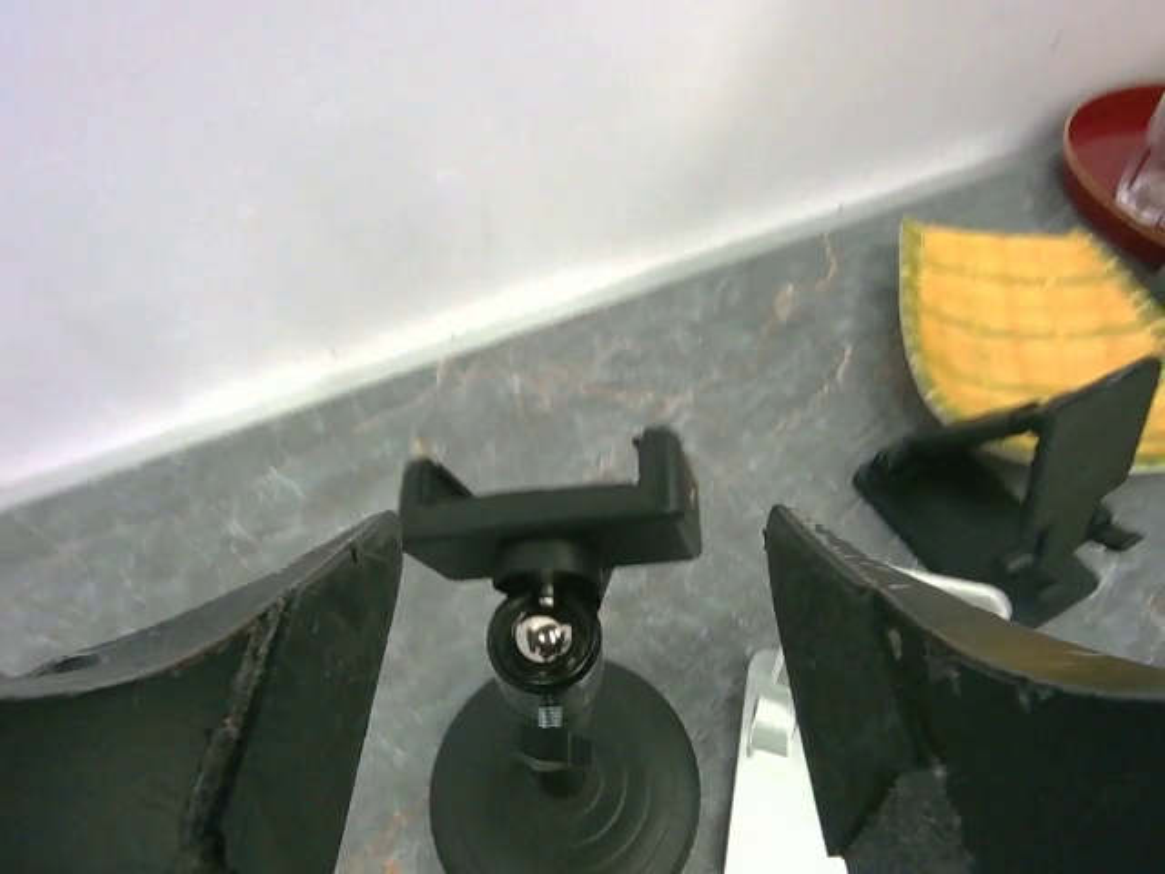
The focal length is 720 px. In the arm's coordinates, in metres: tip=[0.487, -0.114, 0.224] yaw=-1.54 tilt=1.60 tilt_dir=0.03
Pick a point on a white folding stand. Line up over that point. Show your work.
White folding stand: at (774, 829)
Spot straight below the gripper: (590, 595)
Gap right in the picture ≈ 0.069 m
Gap up in the picture ≈ -0.015 m
Picture right, in the arm's axes = (cos(yaw), sin(yaw)) = (cos(-1.54), sin(-1.54)) = (0.031, -1.000)
Picture up, in the arm's axes = (-sin(yaw), cos(yaw)) = (1.000, 0.031)
Move = gap right × picture right + gap up × picture up = 0.069 × (0.031, -1.000) + (-0.015) × (1.000, 0.031) = (-0.013, -0.069) m
New position = tip + move = (0.487, -0.114) + (-0.013, -0.069) = (0.474, -0.183) m
Distance to move = √((-0.013)² + (-0.069)²) = 0.070 m
Lined up to begin with (within 0.02 m)? 0.070 ≥ 0.02, so no
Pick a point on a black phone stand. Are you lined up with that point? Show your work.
Black phone stand: at (969, 528)
Spot straight below the gripper: (590, 595)
Gap right in the picture ≈ 0.193 m
Gap up in the picture ≈ 0.124 m
Picture right, in the arm's axes = (cos(yaw), sin(yaw)) = (cos(-1.54), sin(-1.54)) = (0.031, -1.000)
Picture up, in the arm's axes = (-sin(yaw), cos(yaw)) = (1.000, 0.031)
Move = gap right × picture right + gap up × picture up = 0.193 × (0.031, -1.000) + 0.124 × (1.000, 0.031) = (0.130, -0.189) m
New position = tip + move = (0.487, -0.114) + (0.130, -0.189) = (0.617, -0.303) m
Distance to move = √(0.130² + (-0.189)²) = 0.229 m
Lined up (within 0.02 m)? 0.229 ≥ 0.02, so no
